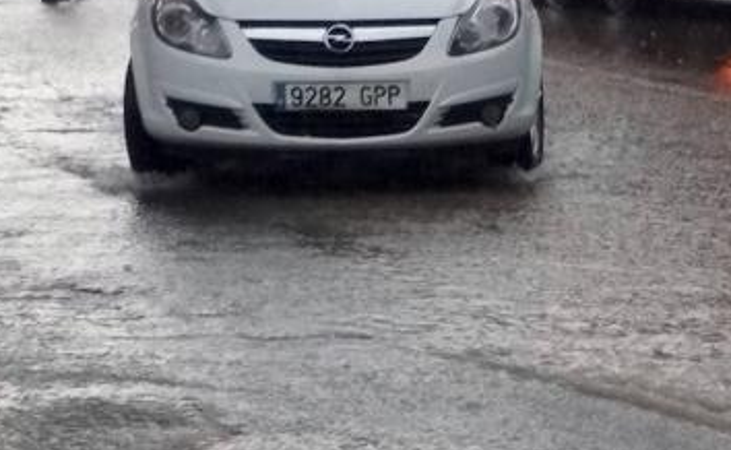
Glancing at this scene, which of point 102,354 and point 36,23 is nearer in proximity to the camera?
point 102,354

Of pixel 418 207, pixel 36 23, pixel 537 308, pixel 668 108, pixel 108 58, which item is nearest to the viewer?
pixel 537 308

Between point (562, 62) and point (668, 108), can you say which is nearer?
point (668, 108)

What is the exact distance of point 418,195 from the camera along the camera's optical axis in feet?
30.0

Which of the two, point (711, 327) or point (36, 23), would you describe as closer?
point (711, 327)

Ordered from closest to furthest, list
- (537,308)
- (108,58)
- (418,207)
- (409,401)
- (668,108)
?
(409,401), (537,308), (418,207), (668,108), (108,58)

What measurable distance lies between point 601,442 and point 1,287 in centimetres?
274

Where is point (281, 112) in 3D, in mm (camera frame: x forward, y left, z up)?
(8919, 355, 478)

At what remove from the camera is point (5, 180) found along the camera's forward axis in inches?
378

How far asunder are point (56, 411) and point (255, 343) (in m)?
0.88

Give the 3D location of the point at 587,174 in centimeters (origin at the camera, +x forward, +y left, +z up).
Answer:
(972, -103, 23)

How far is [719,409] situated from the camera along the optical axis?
18.9 ft

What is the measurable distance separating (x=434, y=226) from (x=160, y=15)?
66.9 inches

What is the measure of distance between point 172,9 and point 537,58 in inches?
64.6

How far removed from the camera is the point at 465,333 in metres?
6.63

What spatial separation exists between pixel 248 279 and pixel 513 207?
178 centimetres

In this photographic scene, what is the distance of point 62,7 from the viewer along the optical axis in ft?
62.9

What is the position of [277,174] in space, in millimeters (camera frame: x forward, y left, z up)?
(9779, 408, 235)

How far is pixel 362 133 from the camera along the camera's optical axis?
8.96 m

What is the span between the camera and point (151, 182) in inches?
377

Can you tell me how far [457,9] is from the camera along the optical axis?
908cm

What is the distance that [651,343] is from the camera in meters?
6.49

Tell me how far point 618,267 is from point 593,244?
42 centimetres
